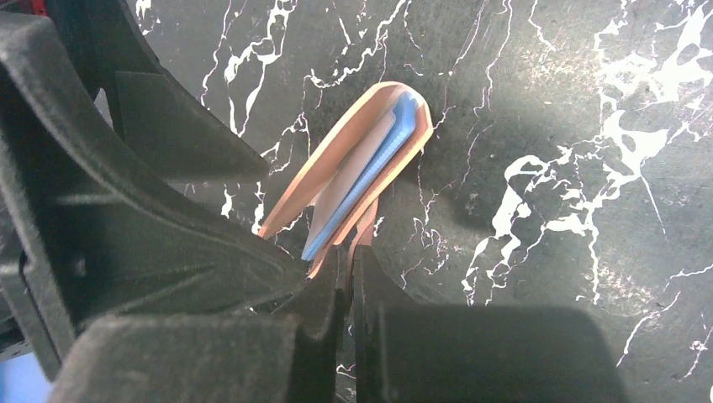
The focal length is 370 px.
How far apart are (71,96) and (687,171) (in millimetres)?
240

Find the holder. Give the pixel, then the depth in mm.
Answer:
[371, 160], 170 mm

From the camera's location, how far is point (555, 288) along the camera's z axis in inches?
8.22

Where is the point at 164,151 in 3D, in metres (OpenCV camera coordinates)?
(-0.103, -0.029, 0.193)

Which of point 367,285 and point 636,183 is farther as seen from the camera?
point 636,183

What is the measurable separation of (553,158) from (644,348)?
11.5cm

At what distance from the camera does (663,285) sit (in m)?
0.19

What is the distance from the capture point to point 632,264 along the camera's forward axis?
0.623 feet

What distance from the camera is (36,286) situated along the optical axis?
0.09m

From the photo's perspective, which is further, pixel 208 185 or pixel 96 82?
pixel 208 185

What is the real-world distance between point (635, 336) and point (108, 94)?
0.30 metres

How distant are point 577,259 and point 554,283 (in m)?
0.02

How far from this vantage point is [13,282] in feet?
0.28

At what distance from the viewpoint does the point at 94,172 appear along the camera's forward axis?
8.5cm

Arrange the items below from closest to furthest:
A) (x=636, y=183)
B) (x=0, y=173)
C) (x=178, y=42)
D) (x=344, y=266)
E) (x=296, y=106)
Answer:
(x=0, y=173)
(x=344, y=266)
(x=636, y=183)
(x=296, y=106)
(x=178, y=42)

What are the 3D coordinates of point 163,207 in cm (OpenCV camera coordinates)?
(-5.5, 0.1, 10.2)

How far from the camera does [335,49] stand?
23.5 centimetres

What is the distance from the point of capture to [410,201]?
23.5 centimetres
